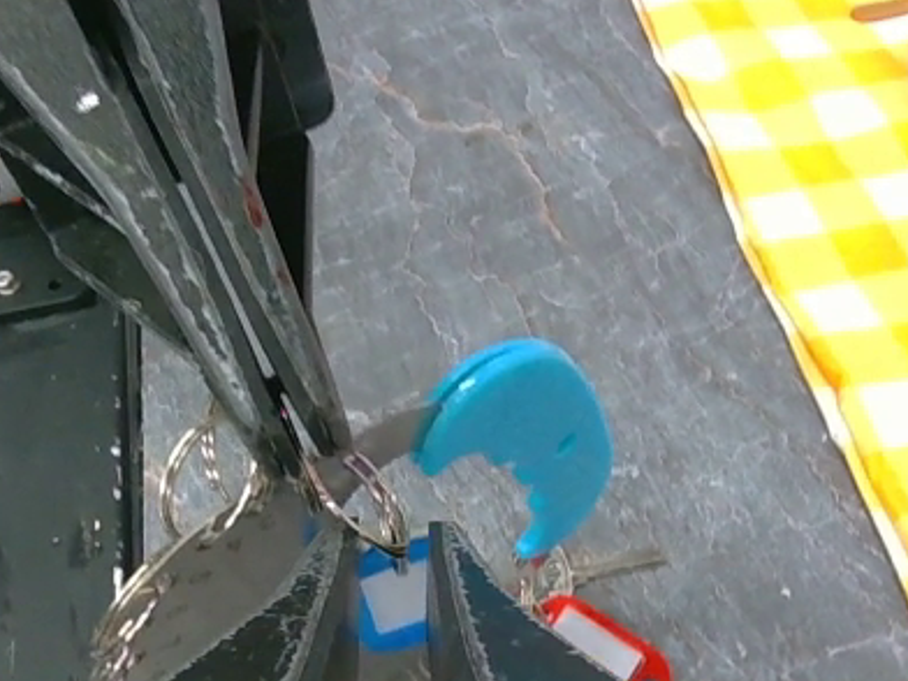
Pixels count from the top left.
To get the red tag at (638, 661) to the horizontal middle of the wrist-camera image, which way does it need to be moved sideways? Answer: left
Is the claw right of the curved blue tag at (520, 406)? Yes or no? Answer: no
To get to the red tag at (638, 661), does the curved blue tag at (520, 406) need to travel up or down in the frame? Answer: down
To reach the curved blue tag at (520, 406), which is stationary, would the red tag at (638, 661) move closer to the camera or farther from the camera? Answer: closer
